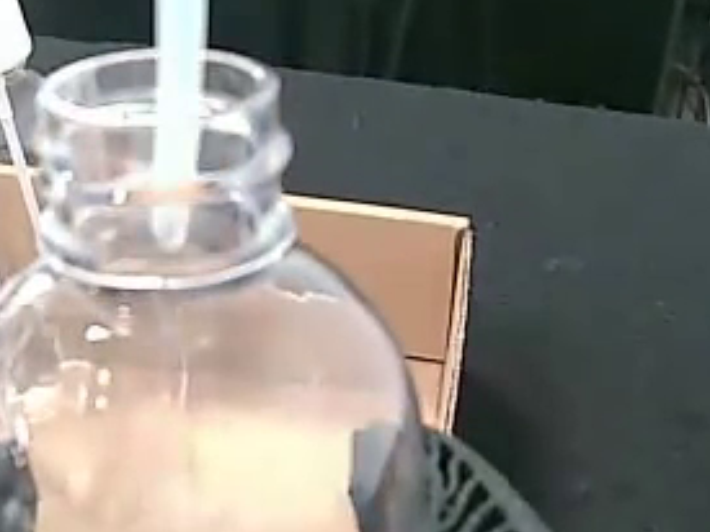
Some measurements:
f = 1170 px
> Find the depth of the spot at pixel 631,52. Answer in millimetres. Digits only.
1665
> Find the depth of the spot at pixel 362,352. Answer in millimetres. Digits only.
108
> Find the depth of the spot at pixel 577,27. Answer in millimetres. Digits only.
1655
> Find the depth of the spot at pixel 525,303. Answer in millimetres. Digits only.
355
